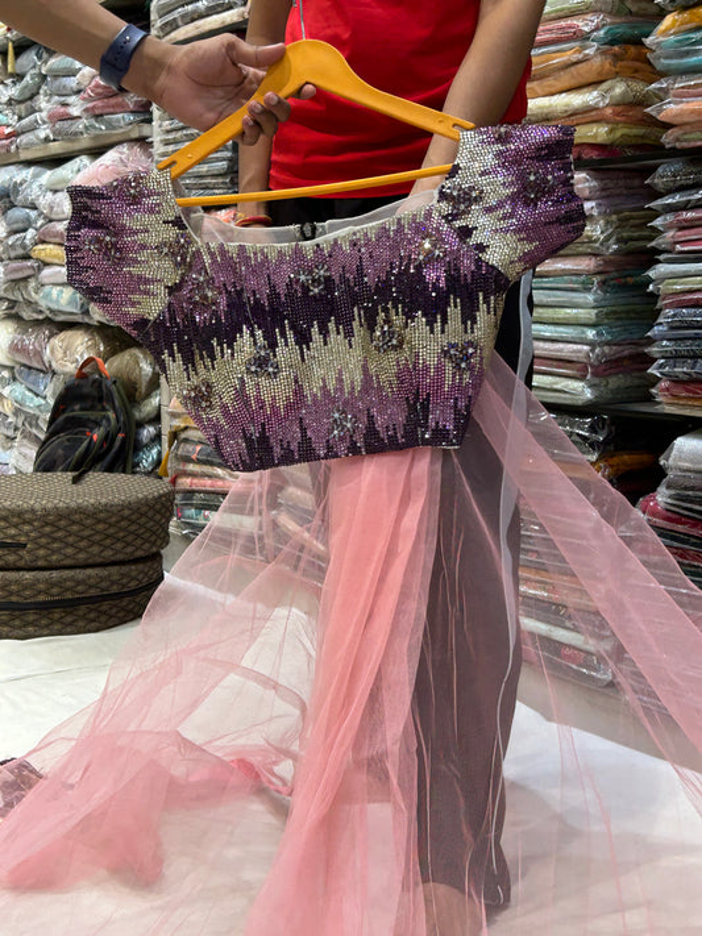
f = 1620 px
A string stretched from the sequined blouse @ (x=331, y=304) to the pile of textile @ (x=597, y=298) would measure 1.0 metres.
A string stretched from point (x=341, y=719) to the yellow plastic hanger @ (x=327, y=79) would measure 0.8 metres.
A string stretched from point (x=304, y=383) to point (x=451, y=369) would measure 0.2 metres.
